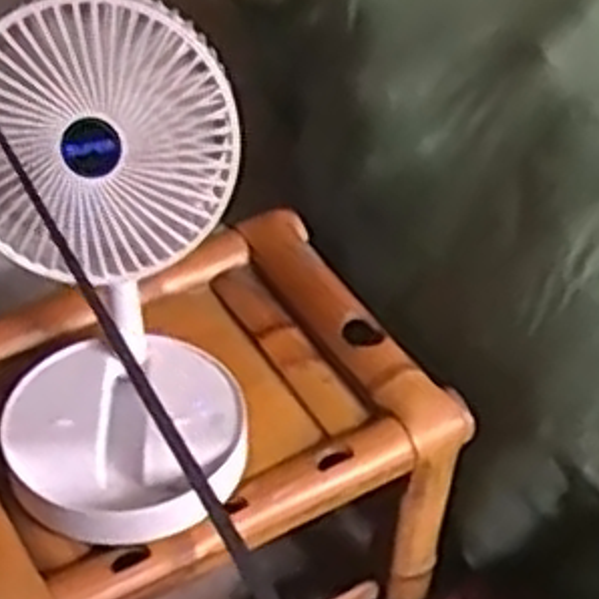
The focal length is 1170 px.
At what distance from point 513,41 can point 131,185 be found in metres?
0.468

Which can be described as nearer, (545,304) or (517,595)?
(545,304)

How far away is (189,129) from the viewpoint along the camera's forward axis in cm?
66.5

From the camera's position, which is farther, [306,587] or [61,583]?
[306,587]

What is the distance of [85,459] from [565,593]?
42.3cm

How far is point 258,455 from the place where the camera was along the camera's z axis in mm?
789

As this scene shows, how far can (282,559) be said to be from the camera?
100.0 centimetres

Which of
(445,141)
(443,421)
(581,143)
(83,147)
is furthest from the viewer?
(445,141)

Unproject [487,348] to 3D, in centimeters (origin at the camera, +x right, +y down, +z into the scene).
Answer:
(13.9, 3.7, 88.8)

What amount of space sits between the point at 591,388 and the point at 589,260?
97mm

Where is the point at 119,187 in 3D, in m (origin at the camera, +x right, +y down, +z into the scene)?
(-0.103, -0.064, 0.666)

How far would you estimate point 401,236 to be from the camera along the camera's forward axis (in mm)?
1040

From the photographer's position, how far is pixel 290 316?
895mm

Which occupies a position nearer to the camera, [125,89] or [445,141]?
[125,89]

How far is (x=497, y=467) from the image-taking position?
33.92 inches

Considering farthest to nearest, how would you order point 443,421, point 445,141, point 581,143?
point 445,141, point 581,143, point 443,421

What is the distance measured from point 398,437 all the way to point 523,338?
5.06 inches

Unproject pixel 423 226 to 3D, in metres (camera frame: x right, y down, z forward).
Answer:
(0.103, -0.061, 1.011)

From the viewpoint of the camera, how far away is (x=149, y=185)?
670 millimetres

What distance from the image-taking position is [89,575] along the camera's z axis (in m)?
0.712

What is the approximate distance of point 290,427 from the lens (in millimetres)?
814

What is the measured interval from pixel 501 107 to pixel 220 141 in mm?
382

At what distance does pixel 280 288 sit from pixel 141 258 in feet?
0.708
